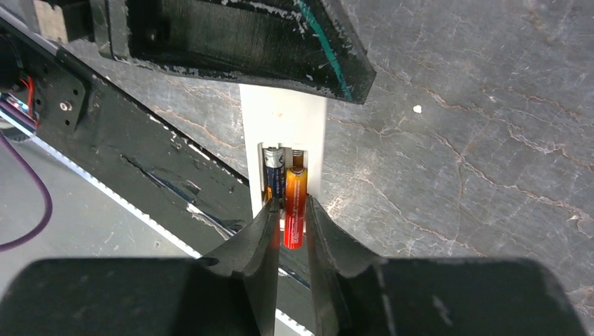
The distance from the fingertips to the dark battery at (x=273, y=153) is 2.9 cm.
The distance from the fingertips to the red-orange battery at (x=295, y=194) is 0.7 cm.
